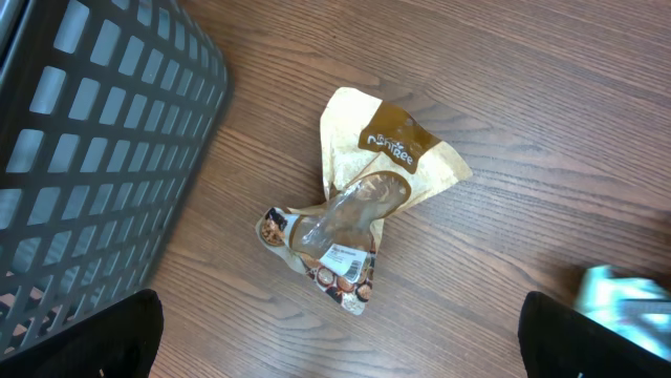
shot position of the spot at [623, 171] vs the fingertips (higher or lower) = higher
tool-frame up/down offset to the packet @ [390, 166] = down 5.1 cm
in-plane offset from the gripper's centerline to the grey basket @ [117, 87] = left 15.4 cm, up 3.3 cm
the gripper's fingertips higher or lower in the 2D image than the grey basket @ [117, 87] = lower
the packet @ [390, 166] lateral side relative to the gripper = right
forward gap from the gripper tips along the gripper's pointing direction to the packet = 23.3 cm
